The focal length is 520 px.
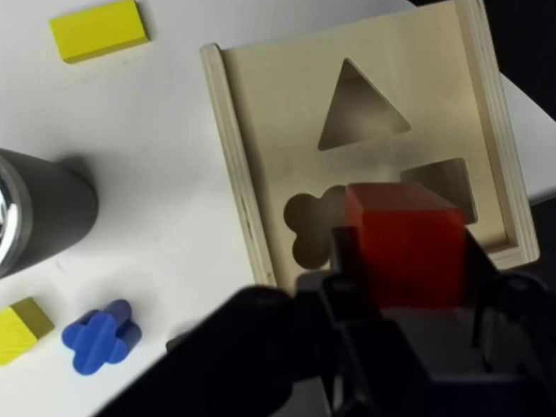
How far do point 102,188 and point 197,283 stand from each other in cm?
9.7

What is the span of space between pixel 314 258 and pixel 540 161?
23.5cm

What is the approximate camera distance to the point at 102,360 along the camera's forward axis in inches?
13.44

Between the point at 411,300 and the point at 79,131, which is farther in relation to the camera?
the point at 79,131

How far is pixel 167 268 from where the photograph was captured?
0.381 m

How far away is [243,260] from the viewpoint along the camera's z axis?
0.383 m

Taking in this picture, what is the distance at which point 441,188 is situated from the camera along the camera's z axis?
25.9cm

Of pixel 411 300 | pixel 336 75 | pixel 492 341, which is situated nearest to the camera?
pixel 492 341

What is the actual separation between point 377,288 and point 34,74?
12.70 inches

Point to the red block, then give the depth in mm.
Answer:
[406, 245], 143 mm

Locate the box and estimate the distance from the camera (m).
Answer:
(335, 168), 0.254 m

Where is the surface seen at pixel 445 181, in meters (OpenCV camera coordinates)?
(0.085, -0.014, 0.259)

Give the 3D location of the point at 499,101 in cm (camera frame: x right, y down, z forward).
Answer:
(10.9, -5.2, 24.9)

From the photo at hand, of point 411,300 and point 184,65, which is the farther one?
point 184,65

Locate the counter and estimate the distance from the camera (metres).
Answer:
(159, 118), 0.376 metres

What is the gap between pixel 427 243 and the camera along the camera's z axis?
143mm

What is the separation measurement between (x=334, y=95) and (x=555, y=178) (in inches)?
9.14

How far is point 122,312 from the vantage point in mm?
365

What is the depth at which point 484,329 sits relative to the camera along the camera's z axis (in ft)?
0.426

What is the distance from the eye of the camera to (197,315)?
383 millimetres
